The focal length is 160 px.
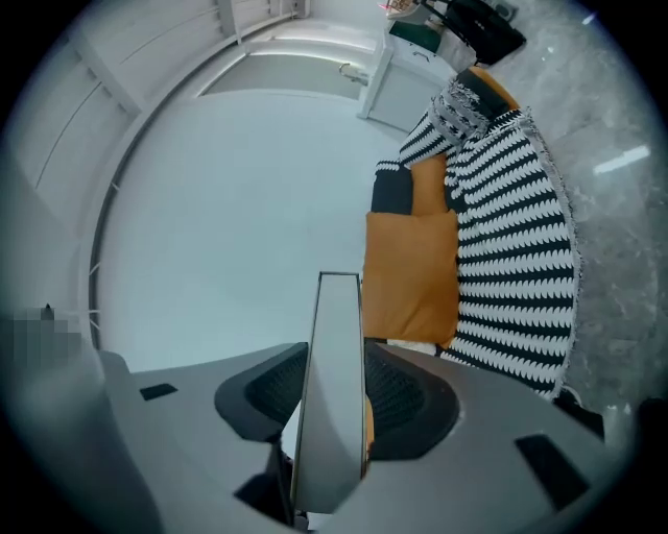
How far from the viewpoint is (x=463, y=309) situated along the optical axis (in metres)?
0.393

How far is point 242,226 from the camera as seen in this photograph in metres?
0.638

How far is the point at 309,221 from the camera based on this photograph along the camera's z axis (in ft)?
2.250

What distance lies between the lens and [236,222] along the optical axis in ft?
2.086

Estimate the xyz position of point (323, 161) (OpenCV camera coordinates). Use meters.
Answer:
(-0.064, -0.546, 0.729)

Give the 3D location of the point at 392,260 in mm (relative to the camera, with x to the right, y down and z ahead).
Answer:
(187, -19, 495)

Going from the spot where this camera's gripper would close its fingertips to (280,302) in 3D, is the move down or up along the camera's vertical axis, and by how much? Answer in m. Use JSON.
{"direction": "down", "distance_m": 0.102}

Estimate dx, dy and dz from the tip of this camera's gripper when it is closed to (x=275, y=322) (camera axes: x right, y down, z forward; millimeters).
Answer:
(-247, 186, 513)

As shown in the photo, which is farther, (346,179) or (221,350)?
(346,179)

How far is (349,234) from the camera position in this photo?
27.80 inches

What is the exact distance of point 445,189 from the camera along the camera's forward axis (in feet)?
1.691

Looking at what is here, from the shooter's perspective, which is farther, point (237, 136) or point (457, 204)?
point (237, 136)

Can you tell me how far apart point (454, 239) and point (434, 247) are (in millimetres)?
75

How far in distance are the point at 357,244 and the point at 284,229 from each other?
1.091 ft

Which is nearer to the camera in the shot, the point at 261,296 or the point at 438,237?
the point at 438,237

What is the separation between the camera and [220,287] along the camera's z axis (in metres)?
0.597

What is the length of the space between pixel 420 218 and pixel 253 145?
0.917 m

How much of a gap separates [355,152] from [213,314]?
42.55 inches

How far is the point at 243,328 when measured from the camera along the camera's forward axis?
595mm

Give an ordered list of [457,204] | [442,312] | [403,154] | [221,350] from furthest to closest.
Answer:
1. [403,154]
2. [221,350]
3. [457,204]
4. [442,312]

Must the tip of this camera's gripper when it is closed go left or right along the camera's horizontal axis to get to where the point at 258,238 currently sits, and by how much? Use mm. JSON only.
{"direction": "left", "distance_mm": 330}

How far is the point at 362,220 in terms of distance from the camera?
723 millimetres

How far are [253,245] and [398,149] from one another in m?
0.997

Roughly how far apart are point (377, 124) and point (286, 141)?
2.004 ft

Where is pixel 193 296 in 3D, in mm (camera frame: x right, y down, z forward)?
(-645, 140, 569)

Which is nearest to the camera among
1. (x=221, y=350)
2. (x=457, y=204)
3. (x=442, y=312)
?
(x=442, y=312)

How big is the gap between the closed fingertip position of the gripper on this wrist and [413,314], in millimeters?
423
